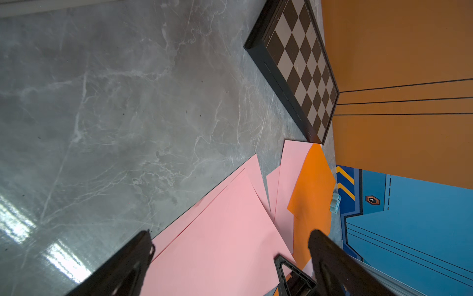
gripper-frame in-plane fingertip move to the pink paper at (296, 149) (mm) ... right by 164, down by 108
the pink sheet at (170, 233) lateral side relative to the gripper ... left
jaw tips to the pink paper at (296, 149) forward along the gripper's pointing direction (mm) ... 303
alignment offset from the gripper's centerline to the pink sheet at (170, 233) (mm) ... left by 83, down by 112
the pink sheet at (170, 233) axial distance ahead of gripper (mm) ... 87
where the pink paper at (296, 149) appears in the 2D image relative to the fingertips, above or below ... above
